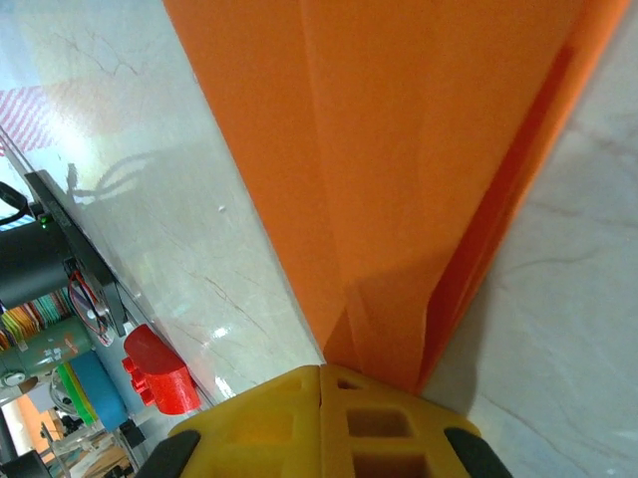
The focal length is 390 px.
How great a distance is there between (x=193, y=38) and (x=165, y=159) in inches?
1.82

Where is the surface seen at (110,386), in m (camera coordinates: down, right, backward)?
(0.269, -0.375, -0.712)

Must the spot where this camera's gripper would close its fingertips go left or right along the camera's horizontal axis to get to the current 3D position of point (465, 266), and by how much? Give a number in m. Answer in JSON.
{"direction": "right", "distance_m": 0.019}

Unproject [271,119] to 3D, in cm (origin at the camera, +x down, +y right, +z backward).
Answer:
(-2.2, -0.8, -7.1)

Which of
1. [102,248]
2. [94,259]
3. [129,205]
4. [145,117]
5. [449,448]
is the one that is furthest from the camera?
[94,259]

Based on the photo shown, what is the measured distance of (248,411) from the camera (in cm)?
7.2

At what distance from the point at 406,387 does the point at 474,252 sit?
0.034 meters

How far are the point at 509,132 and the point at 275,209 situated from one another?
0.049m

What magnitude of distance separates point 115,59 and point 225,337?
97 millimetres

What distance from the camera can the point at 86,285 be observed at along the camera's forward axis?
319 millimetres

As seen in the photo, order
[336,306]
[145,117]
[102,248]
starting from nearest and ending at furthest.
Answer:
[336,306] < [145,117] < [102,248]

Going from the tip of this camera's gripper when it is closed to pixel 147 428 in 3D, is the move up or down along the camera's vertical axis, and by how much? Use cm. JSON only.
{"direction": "down", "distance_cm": 25.2}

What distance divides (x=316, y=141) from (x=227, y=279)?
0.067m

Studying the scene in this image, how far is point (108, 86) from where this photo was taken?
131 millimetres

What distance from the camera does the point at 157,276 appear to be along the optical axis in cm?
18.1

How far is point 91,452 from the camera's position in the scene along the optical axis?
8.973 ft

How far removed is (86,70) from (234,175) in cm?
9.4

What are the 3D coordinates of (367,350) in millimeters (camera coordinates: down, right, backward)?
(21, 10, -75)

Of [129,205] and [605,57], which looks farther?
[129,205]

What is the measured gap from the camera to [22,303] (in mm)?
315

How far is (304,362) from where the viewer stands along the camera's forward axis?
0.337 ft

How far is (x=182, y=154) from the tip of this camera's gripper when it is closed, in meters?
0.072

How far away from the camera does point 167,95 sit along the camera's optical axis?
0.329 ft

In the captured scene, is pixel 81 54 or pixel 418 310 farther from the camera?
pixel 81 54

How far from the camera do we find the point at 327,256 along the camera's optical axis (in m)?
0.075

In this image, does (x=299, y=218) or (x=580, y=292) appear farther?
(x=299, y=218)

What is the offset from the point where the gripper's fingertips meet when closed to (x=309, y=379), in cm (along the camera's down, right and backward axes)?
(-0.6, -0.3, 1.1)
